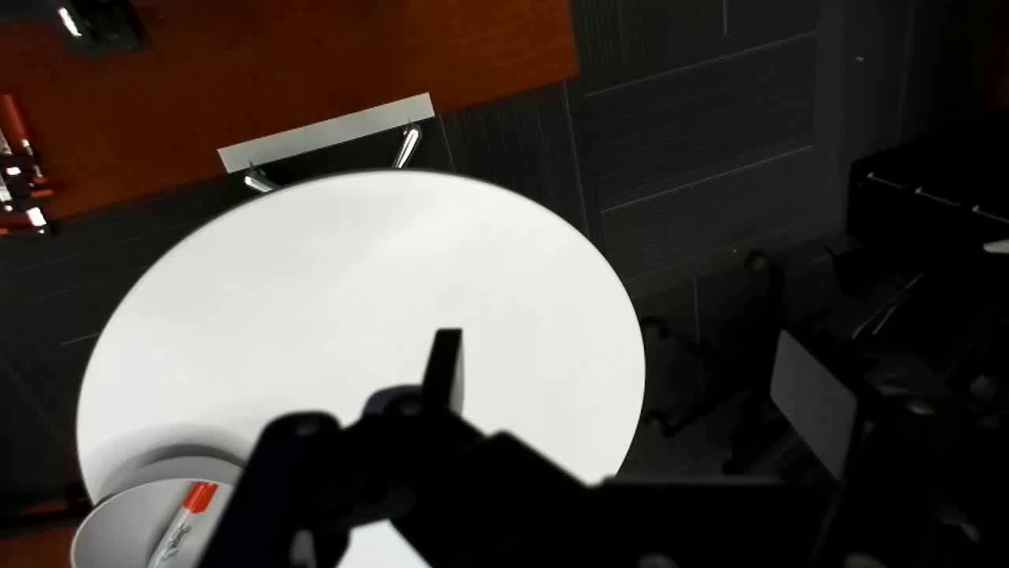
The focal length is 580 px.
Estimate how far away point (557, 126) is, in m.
1.376
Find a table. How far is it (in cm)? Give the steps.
Position in the image: (331, 292)
Endpoints: (95, 345), (636, 319)
Size in pixels = √((636 - 95)² + (345 - 319)²) = 542 px
Real size ≈ 52.3 cm
Depth = focal length · real size / size in pixels = 580 · 52.3 / 542 = 56.0 cm
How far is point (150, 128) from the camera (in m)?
1.081
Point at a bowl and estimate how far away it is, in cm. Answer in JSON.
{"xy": [110, 530], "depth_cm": 56.5}
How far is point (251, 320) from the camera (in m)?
0.535
